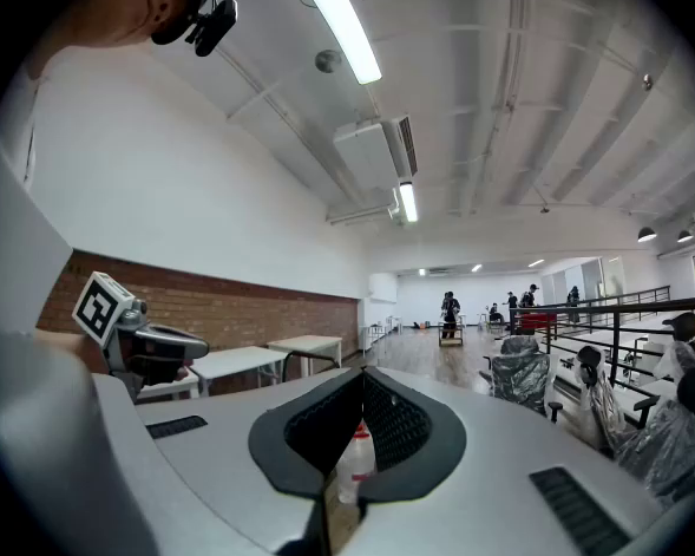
> The spot at pixel (303, 339) — depth? Round it.
2.3 m.
> What distance is the spot at pixel (302, 296) from the camera at? Round it.
2.6 m.
> How far off is the spot at pixel (438, 205) from whoever took this picture? Round it.
3.6 m.
> What distance separates the spot at pixel (315, 262) from the camera? Round it.
2.8 m.
> Depth-wise, the spot at pixel (437, 141) or the spot at pixel (330, 242): which comes first?
The spot at pixel (437, 141).
> Estimate the camera's range to the spot at pixel (259, 331). Round it.
1.9 m.
